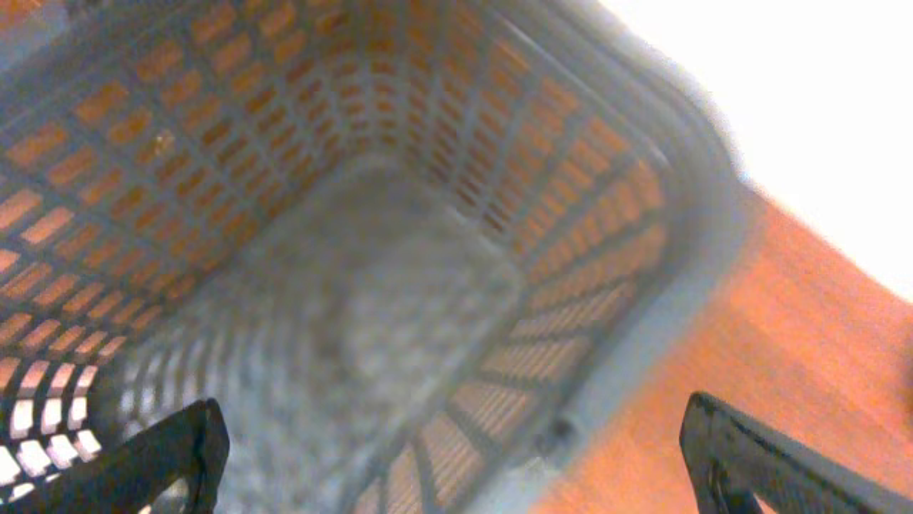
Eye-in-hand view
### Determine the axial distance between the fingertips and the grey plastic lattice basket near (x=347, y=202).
Roughly 362 mm.

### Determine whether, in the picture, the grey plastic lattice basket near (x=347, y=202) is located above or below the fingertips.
Above.

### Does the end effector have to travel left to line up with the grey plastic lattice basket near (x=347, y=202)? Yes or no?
yes

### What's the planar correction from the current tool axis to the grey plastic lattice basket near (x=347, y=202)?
109 mm left and 78 mm down.

